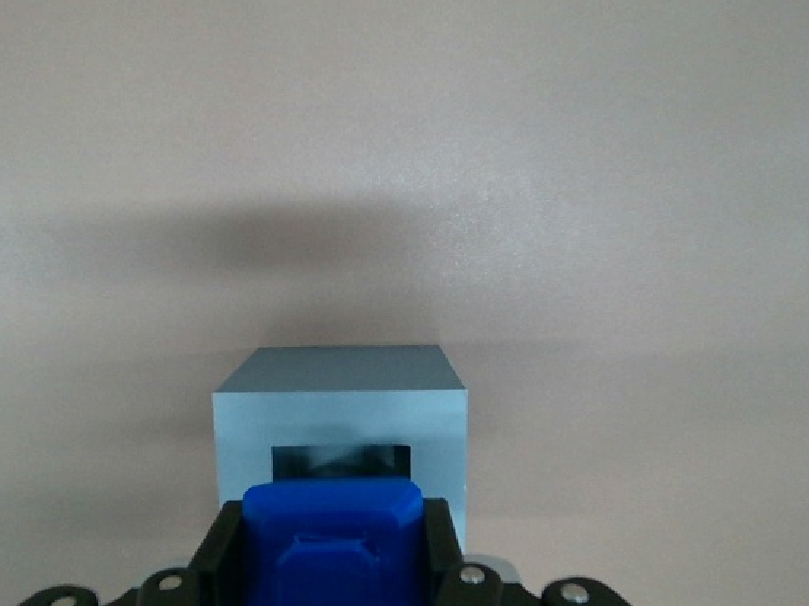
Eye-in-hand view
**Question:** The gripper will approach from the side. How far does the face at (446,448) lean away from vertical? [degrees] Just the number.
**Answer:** 88

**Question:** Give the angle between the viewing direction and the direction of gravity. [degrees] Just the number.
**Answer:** 8

